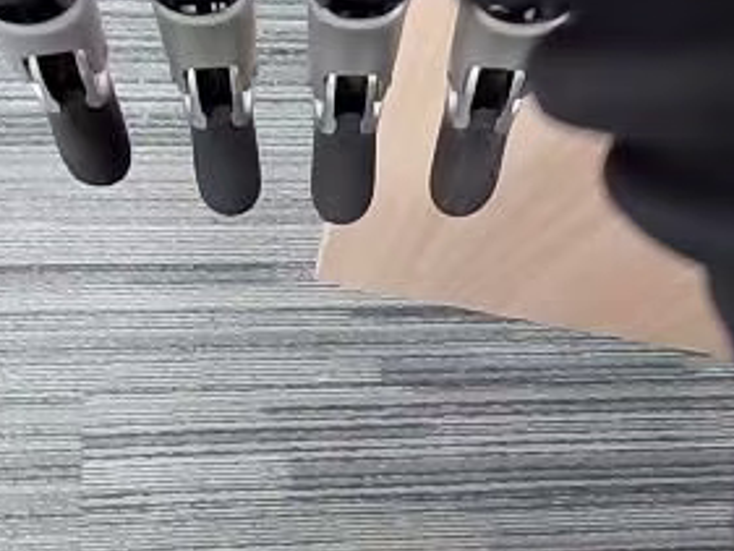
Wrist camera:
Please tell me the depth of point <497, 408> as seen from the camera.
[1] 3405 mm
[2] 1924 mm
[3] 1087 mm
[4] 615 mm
4
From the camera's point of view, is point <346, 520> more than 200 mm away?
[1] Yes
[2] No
1
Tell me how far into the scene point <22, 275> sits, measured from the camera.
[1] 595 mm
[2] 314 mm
1
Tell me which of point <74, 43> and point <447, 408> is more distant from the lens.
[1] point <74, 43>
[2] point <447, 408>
2
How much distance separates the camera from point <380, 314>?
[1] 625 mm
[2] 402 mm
1
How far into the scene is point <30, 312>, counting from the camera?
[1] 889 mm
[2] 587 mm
2
